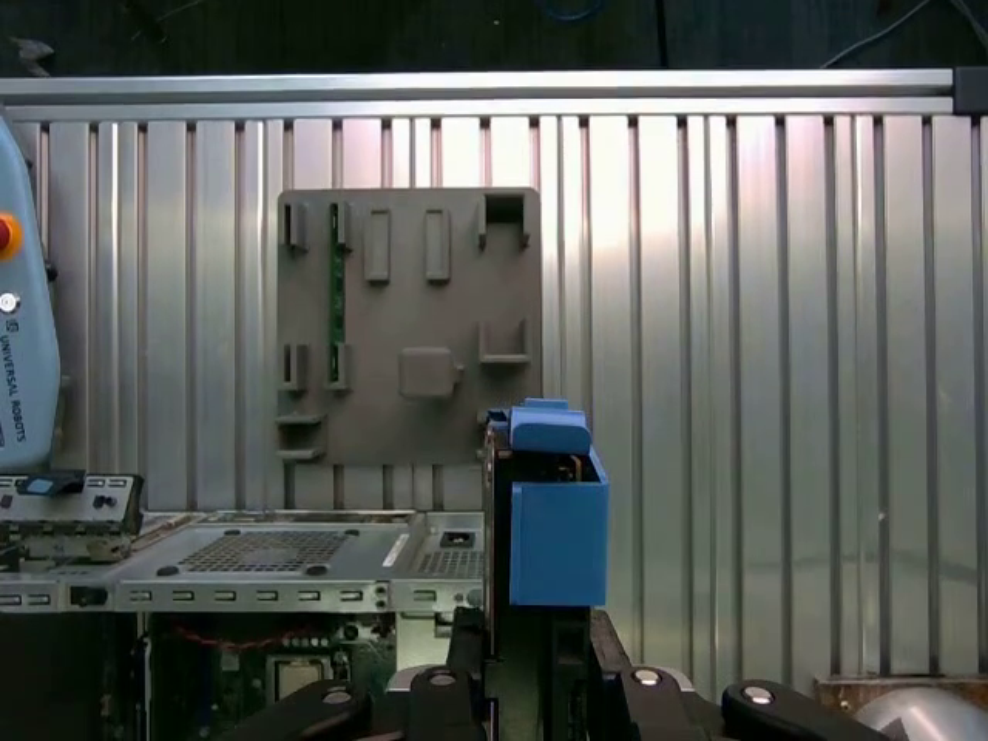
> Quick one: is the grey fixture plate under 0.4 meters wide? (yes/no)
Yes.
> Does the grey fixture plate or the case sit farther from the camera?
grey fixture plate
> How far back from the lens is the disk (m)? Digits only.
0.122
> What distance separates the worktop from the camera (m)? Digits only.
0.488
